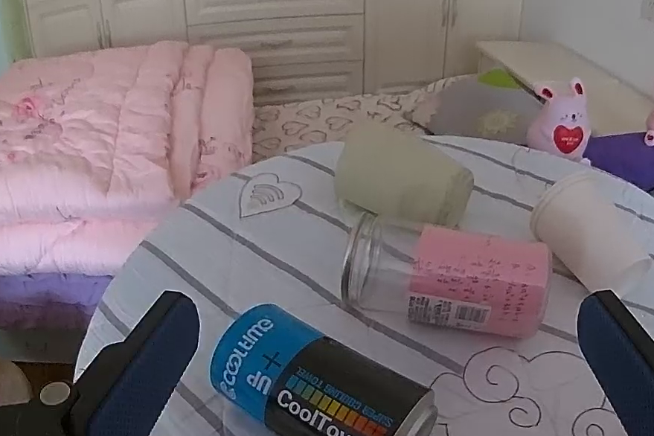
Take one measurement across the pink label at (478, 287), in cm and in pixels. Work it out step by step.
Actual span ≈ 6.3 cm
Opposite edges: (472, 329), (487, 235)
Span in pixels = √((487 − 472)² + (329 − 235)²) = 95 px
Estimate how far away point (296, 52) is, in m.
1.993
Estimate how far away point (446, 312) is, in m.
0.281
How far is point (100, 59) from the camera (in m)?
1.273
